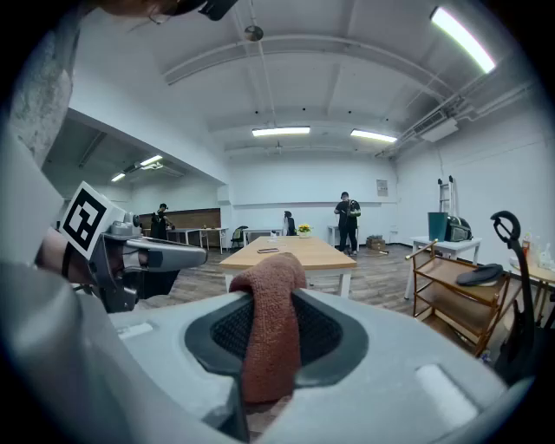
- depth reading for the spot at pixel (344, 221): 9.8 feet.
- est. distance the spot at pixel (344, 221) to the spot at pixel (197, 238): 15.3 feet.
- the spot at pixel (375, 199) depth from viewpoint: 11.8 feet.
